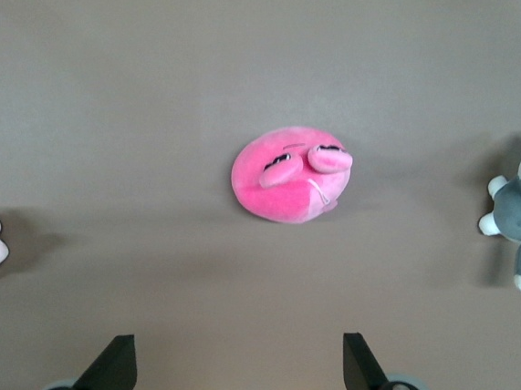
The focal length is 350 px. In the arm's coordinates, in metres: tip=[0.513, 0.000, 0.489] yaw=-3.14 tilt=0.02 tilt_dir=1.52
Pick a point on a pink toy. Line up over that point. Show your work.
Pink toy: pixel (290, 175)
Going straight down, the gripper lands at: (254, 212)
Error right in the picture ≈ 0.053 m
Error up in the picture ≈ 0.062 m
Picture right, in the arm's axes = (cos(yaw), sin(yaw)) = (cos(-3.14), sin(-3.14)) = (-1.000, -0.002)
Picture up, in the arm's axes = (-sin(yaw), cos(yaw)) = (0.002, -1.000)
Move = error right · picture right + error up · picture up = 0.053 · (-1.000, -0.002) + 0.062 · (0.002, -1.000) = (-0.053, -0.062) m
Goal = tip + move = (0.513, 0.000) + (-0.053, -0.062) = (0.460, -0.062) m
Length of the move = √((-0.053)² + (-0.062)²) = 0.082 m
Lined up before moving (within 0.02 m)? 0.082 ≥ 0.02, so no
